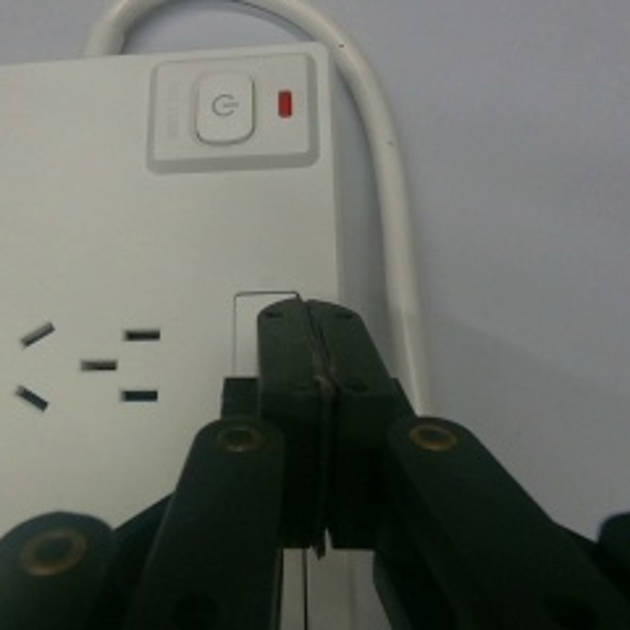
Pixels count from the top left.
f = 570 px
- In top-left-origin pixel coordinates, is the y of the power strip minus the y of the switch negative or positive?
- Positive
- Is it false that the power strip sits left of the photo's centre?
- No
